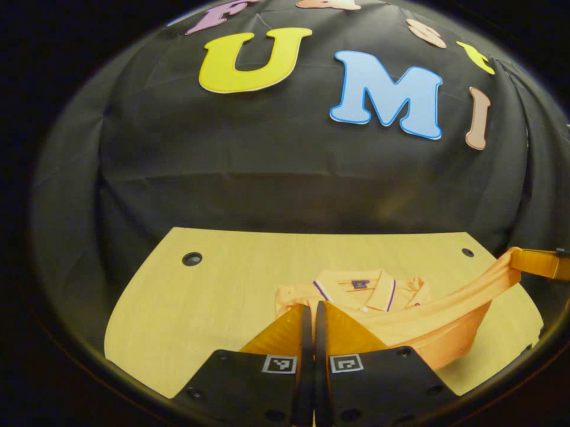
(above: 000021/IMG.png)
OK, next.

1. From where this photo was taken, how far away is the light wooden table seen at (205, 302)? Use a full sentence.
The camera sees the light wooden table seen at (205, 302) at a depth of 33.5 cm.
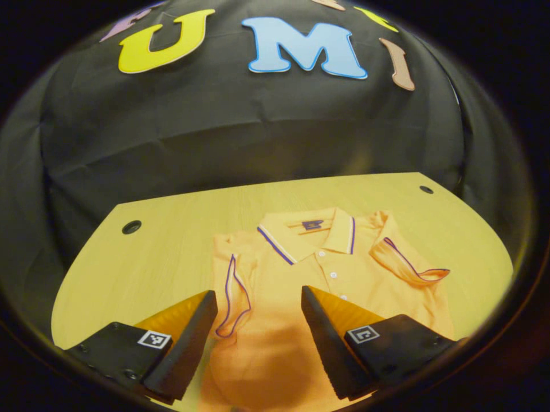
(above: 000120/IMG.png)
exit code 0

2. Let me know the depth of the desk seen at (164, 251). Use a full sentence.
The camera sees the desk seen at (164, 251) at a depth of 29.0 cm.
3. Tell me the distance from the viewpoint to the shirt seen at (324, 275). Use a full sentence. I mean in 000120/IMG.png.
By my estimate, the shirt seen at (324, 275) is 24.2 cm from the camera.
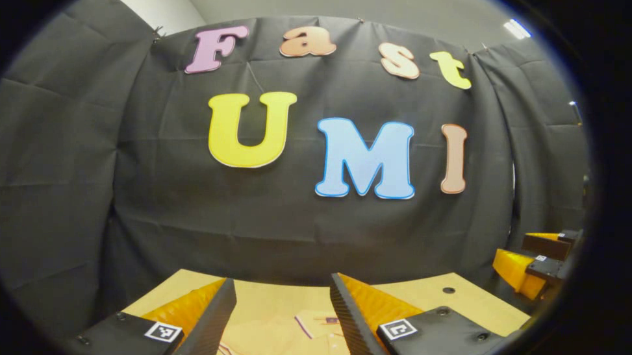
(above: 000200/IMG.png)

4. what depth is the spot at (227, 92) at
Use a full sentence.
Looking through the camera, the spot at (227, 92) is about 76.7 cm away.
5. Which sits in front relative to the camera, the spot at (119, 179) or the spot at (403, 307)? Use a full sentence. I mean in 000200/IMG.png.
Between the spot at (119, 179) and the spot at (403, 307), the one closer to the camera is the spot at (403, 307).
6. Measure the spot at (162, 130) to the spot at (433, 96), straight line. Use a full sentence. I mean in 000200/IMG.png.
The estimated distance from the spot at (433, 96) to the spot at (162, 130) is 127.4 cm.
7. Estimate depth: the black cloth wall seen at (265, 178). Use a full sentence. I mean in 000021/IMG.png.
Looking through the camera, the black cloth wall seen at (265, 178) is about 56.3 cm away.
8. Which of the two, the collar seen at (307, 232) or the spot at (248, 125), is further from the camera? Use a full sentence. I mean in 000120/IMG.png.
Measured from the camera, the farther of the collar seen at (307, 232) and the spot at (248, 125) is the spot at (248, 125).
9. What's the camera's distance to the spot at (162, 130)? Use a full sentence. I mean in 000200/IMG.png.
The range from the camera to the spot at (162, 130) is 71.1 cm.
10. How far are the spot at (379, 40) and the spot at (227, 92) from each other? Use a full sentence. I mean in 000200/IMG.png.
The segment joining the spot at (379, 40) and the spot at (227, 92) has a length of 85.3 cm.
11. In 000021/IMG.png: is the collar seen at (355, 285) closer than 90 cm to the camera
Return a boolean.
True
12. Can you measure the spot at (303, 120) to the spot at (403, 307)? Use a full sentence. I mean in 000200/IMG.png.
As the crow flies, the spot at (303, 120) to the spot at (403, 307) is 78.3 cm.
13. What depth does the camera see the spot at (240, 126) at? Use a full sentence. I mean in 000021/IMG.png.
From where the picture was taken, the spot at (240, 126) is about 49.2 cm away.
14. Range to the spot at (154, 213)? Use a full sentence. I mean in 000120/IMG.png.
The spot at (154, 213) appears at a camera distance of 40.1 cm.
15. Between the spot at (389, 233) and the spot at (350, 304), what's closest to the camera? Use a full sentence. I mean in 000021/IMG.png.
From the camera's viewpoint, the closer of the spot at (389, 233) and the spot at (350, 304) is the spot at (350, 304).
